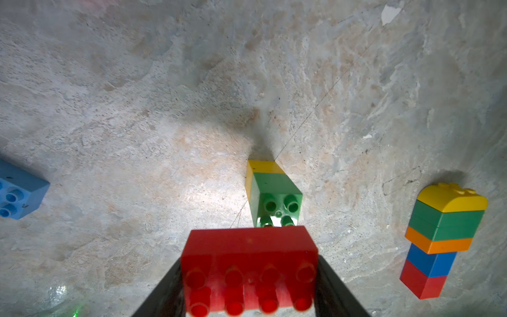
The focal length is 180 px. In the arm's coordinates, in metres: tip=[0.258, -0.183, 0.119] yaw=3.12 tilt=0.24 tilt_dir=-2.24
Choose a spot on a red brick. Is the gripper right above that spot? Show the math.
Red brick: at (248, 243)
Where the gripper would land: (250, 262)
Gap right in the picture ≈ -0.002 m
Gap up in the picture ≈ 0.015 m
Picture right, in the arm's axes = (cos(yaw), sin(yaw)) = (cos(3.12), sin(3.12)) = (-1.000, 0.022)
Picture up, in the arm's axes = (-sin(yaw), cos(yaw)) = (-0.022, -1.000)
Move = gap right * picture right + gap up * picture up = -0.002 * (-1.000, 0.022) + 0.015 * (-0.022, -1.000) = (0.002, -0.015) m
New position = tip + move = (0.258, -0.183) + (0.002, -0.015) = (0.260, -0.198) m
Distance to move = sqrt(0.002^2 + (-0.015)^2) = 0.015 m
Lined up (within 0.02 m)? 0.015 < 0.02, so yes
